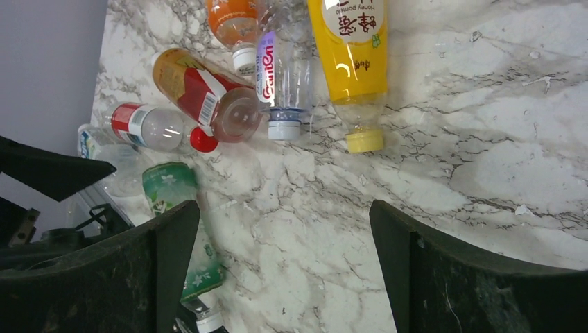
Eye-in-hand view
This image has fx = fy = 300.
In a sideways sweep starting at the far right edge of the camera view, does the gripper line up with the red cap at [204, 143] after or before its current spot?
a) after
b) before
a
If the image were displayed upside down on a monitor, which of the plastic bottle at [284, 44] or the red cap at [204, 143] would a viewer see further down the screen?
a) the plastic bottle
b) the red cap
a
If y grows downward from the top of the photo, does the plastic bottle at [284, 44] have a bigger y than the red cap at [204, 143]?
a) no
b) yes
a
